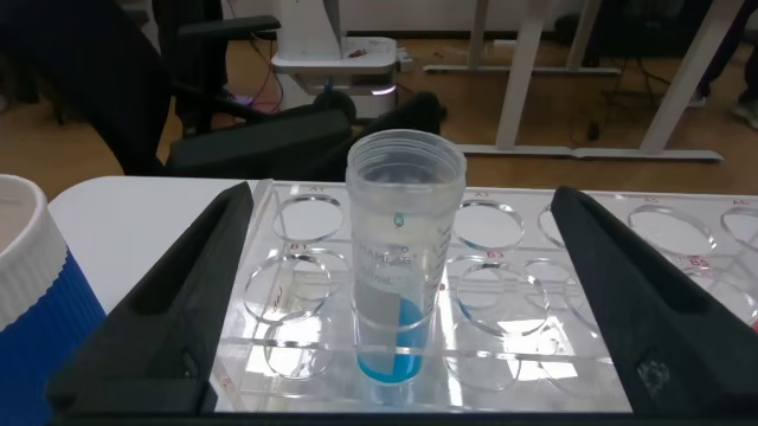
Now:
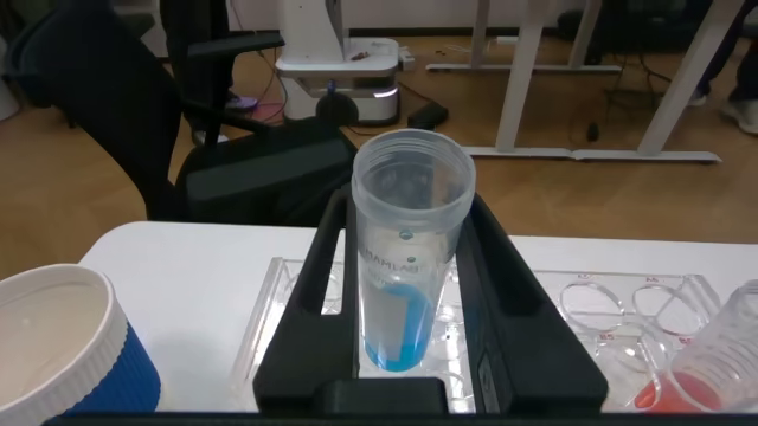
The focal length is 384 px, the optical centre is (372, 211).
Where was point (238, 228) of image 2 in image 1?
[223, 182]
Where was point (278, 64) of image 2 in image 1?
[274, 60]
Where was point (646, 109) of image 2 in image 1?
[646, 109]
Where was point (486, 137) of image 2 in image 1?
[485, 136]
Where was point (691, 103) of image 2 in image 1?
[691, 104]
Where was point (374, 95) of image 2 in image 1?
[372, 92]
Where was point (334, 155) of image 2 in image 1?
[330, 125]
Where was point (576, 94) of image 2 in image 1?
[575, 94]
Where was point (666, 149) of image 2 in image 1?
[668, 148]
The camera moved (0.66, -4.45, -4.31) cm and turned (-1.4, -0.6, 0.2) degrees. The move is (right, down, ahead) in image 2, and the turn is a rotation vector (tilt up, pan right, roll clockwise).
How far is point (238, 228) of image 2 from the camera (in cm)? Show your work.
In image 1: (223, 182)
Lens distortion: small
With the camera's turn undone = (223, 182) rotated by (1.4, 0.6, -0.2) degrees = (227, 173)
Parallax in y = 173 - 228 = -55 px
Pixels from centre = 173 - 211 = -38 px
Depth = (focal length × move down - pixels from centre × move ahead) / parallax = (384 × (-4.45) - (-38) × (-4.31)) / (-55) = (-1708.8 - 163.78) / (-55) = -1872.58 / (-55) = 34.0 cm
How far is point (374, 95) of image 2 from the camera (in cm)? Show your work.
In image 1: (372, 92)
Lens distortion: small
With the camera's turn undone = (372, 92) rotated by (1.4, 0.6, -0.2) degrees = (376, 82)
Parallax in y = 82 - 95 = -13 px
Pixels from centre = 82 - 211 = -129 px
Depth = (focal length × move down - pixels from centre × move ahead) / parallax = (384 × (-4.45) - (-129) × (-4.31)) / (-13) = (-1708.8 - 555.99) / (-13) = -2264.79 / (-13) = 174.2 cm
